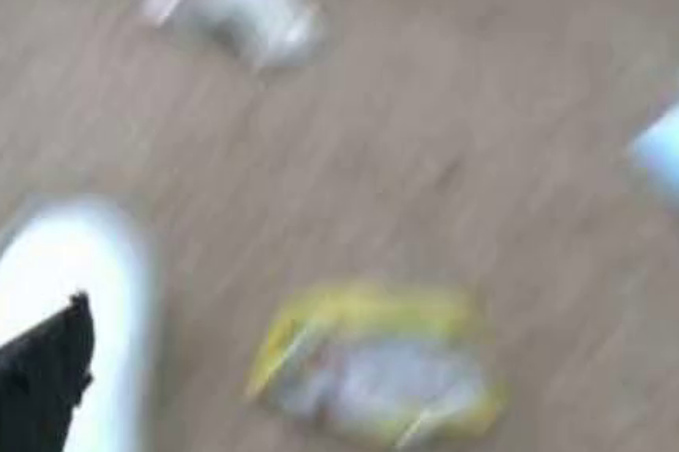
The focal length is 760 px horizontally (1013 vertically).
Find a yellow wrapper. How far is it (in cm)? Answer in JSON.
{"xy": [378, 365], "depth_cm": 36.2}
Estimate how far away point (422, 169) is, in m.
0.485
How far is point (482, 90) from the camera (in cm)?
54.7
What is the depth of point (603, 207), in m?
0.483
